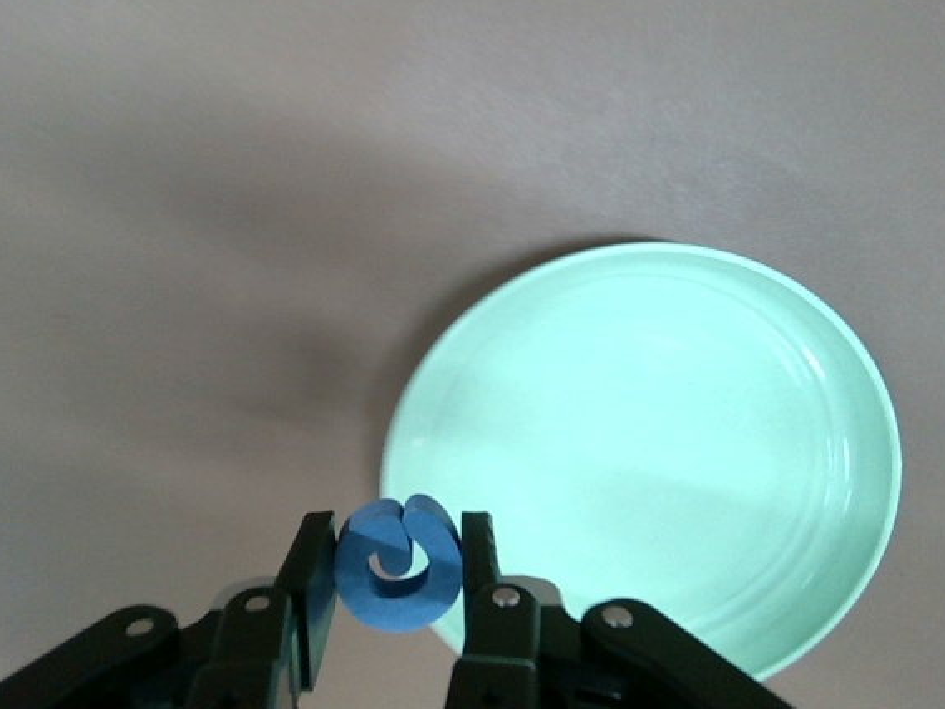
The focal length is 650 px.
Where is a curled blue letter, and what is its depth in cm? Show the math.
Position in the image: (397, 565)
Endpoints: (391, 501), (405, 631)
Size in the image = √((405 - 391)² + (631 - 501)²) = 131 px
Real size ≈ 3.0 cm
Depth = focal length · real size / size in the image = 650 · 3.0 / 131 = 14.9 cm
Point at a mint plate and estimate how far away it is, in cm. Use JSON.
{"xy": [651, 444], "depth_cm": 26.5}
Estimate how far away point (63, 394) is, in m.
0.28
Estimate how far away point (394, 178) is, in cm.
25.2
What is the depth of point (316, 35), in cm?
24.2
